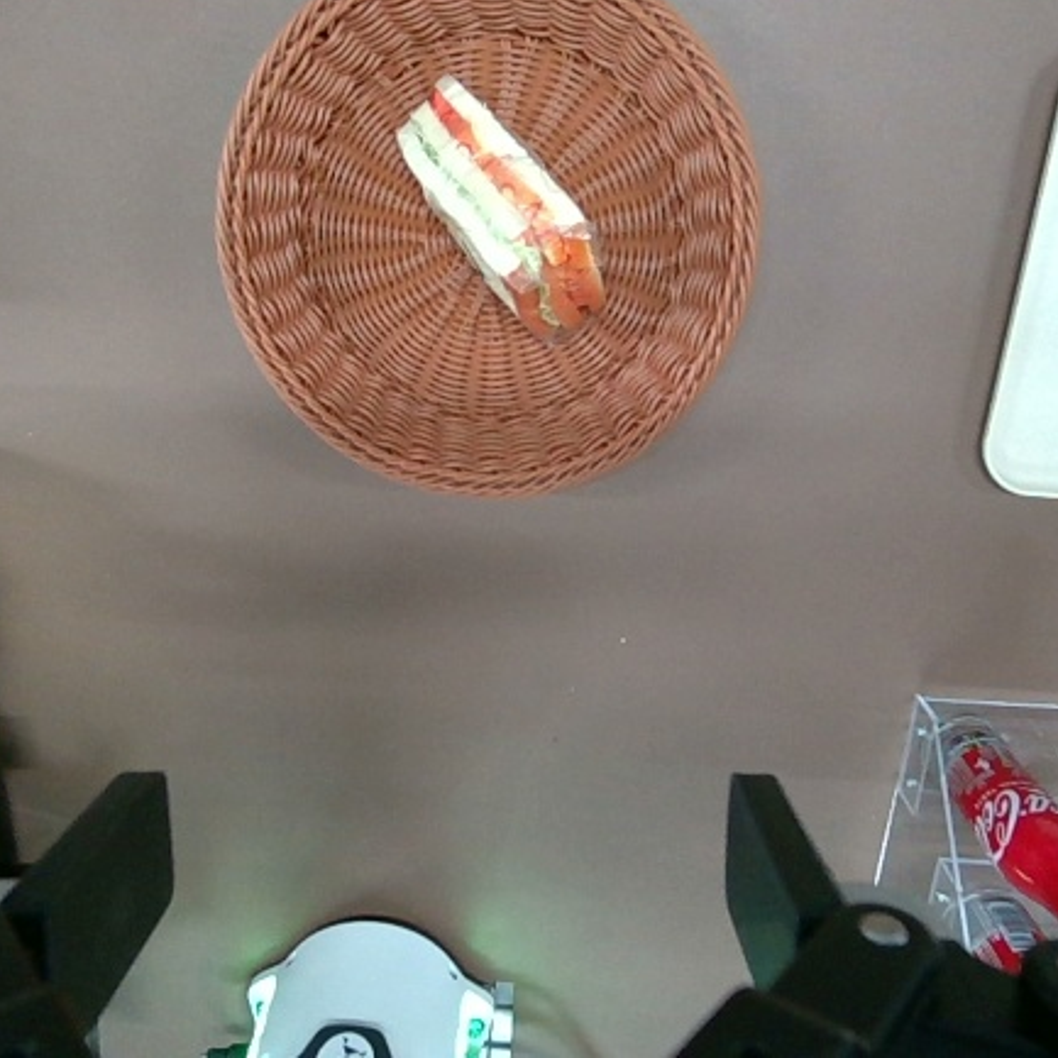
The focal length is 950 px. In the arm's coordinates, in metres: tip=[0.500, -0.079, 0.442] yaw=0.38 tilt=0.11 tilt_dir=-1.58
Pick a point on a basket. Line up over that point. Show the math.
Basket: pixel (487, 213)
Where the gripper would land: (531, 384)
Gap right in the picture ≈ -0.017 m
Gap up in the picture ≈ 0.098 m
Picture right, in the arm's axes = (cos(yaw), sin(yaw)) = (cos(0.38), sin(0.38)) = (0.929, 0.371)
Picture up, in the arm's axes = (-sin(yaw), cos(yaw)) = (-0.371, 0.929)
Move = gap right * picture right + gap up * picture up = -0.017 * (0.929, 0.371) + 0.098 * (-0.371, 0.929) = (-0.052, 0.085) m
Target = tip + move = (0.500, -0.079) + (-0.052, 0.085) = (0.448, 0.006) m
Length of the move = sqrt((-0.052)^2 + 0.085^2) = 0.100 m
Lined up before the move (within 0.02 m)? 0.100 >= 0.02, so no
